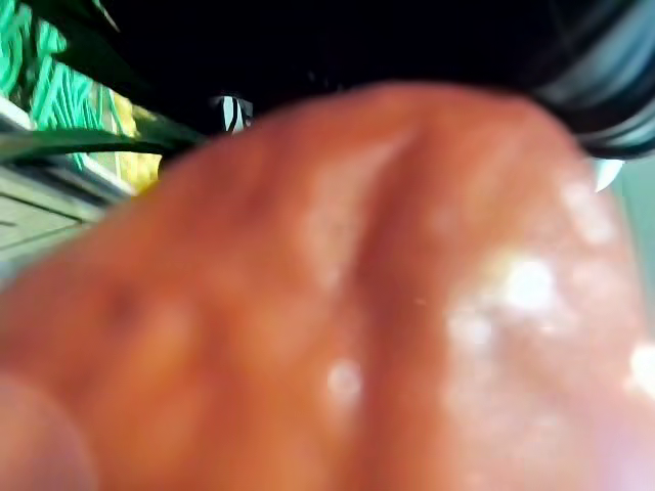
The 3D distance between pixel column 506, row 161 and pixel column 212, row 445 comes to 5.9 cm.
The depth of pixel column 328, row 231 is 4.8 cm.
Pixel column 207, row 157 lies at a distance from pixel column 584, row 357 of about 6.9 cm.
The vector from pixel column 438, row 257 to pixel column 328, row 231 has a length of 1.7 cm.
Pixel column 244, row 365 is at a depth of 4.2 cm.
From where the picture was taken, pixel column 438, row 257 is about 4.5 cm away.
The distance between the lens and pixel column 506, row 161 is 5.0 cm.
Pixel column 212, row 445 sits 3.8 cm from the camera.
